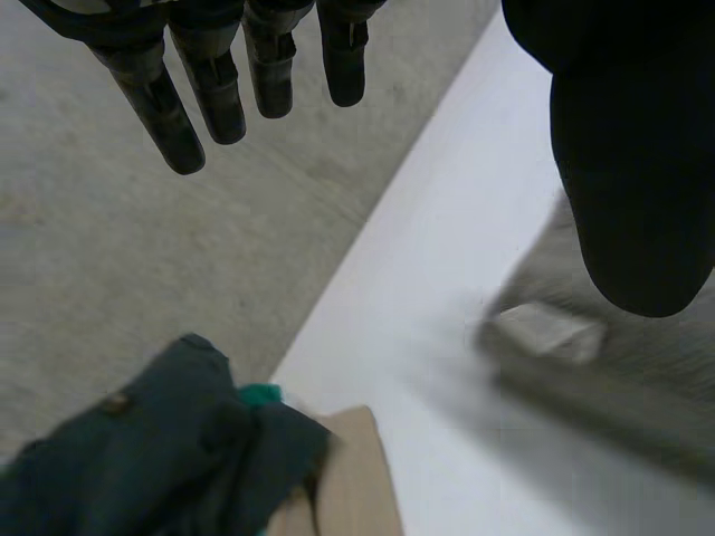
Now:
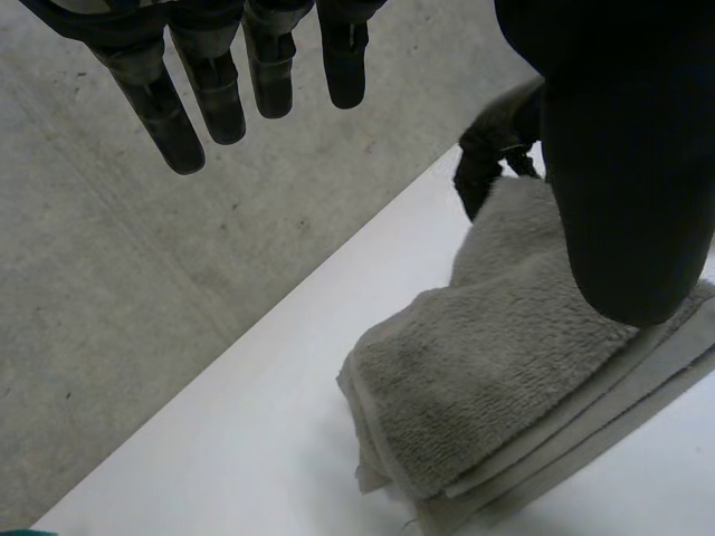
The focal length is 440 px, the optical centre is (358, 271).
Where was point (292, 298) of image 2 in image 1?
[407, 166]
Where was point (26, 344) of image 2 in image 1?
[194, 268]
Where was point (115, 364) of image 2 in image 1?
[269, 269]
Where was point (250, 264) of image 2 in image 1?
[357, 145]
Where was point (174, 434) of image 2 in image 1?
[342, 310]
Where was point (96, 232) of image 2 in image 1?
[213, 154]
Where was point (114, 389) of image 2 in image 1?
[275, 291]
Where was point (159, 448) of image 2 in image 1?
[332, 324]
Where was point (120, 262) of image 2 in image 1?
[241, 176]
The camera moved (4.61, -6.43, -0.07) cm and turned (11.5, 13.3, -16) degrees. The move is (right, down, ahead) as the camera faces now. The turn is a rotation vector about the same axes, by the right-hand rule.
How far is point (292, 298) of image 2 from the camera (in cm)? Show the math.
Same point in image 1: (407, 166)
Lens distortion: small
Corrected for the turn = (407, 166) rotated by (-11.5, -13.3, 16) degrees = (320, 259)
Disparity in y = 259 - 298 = -39 px
Pixels from centre = 259 - 271 = -12 px
Depth = (focal length × move down - pixels from centre × move ahead) / disparity = (440 × (-6.43) - (-12) × (-0.07)) / (-39) = (-2829.2 - 0.84) / (-39) = -2830.04 / (-39) = 72.6 cm
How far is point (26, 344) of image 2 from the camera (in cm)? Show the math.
Same point in image 1: (194, 268)
Lens distortion: small
Corrected for the turn = (194, 268) rotated by (-11.5, -13.3, 16) degrees = (58, 294)
Disparity in y = 294 - 344 = -50 px
Pixels from centre = 294 - 271 = 23 px
Depth = (focal length × move down - pixels from centre × move ahead) / disparity = (440 × (-6.43) - 23 × (-0.07)) / (-50) = (-2829.2 - (-1.61)) / (-50) = -2827.59 / (-50) = 56.6 cm
